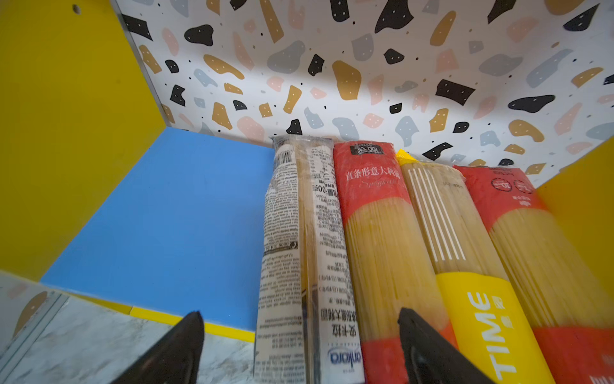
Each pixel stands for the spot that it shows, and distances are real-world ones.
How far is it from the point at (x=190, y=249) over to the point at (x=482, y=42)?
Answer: About 41.4 cm apart.
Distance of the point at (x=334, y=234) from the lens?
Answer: It's 19.5 cm away.
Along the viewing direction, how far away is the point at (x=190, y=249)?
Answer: Around 20.2 cm.
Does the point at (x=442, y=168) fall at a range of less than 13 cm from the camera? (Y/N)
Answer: N
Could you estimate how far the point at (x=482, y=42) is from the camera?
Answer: Roughly 27.5 cm from the viewpoint.
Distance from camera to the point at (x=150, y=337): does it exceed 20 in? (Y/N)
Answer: N
